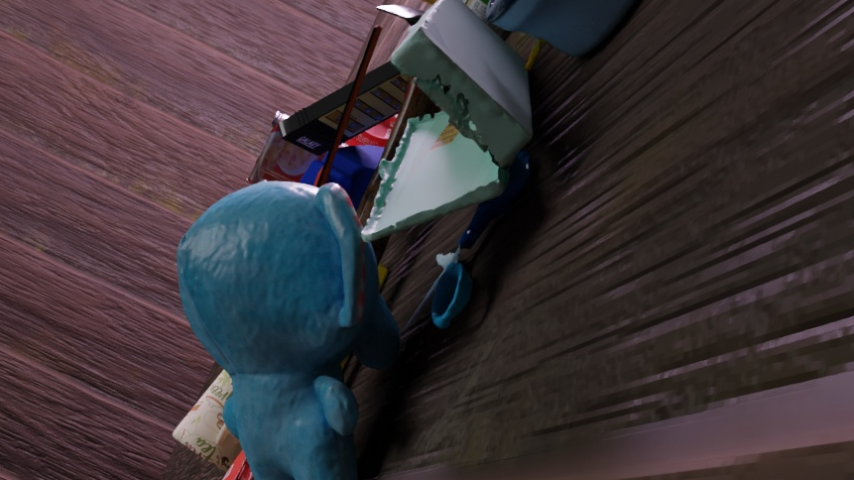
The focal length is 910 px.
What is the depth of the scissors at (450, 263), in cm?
45.1
